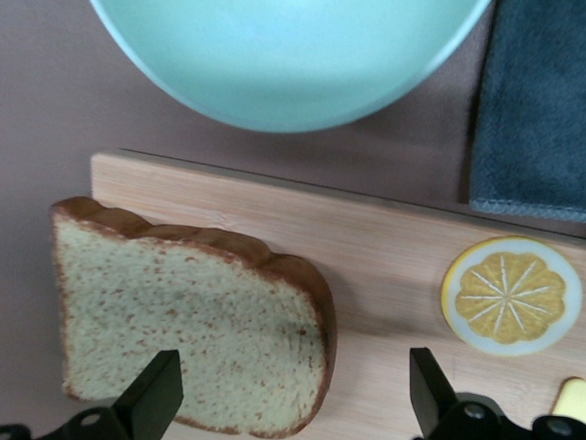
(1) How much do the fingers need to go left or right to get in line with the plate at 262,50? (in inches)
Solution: Left: 0.5 in
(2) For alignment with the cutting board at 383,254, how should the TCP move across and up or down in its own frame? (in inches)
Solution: Right: 1.5 in / up: 1.6 in
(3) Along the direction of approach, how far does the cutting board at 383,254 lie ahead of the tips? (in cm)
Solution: 1.7 cm
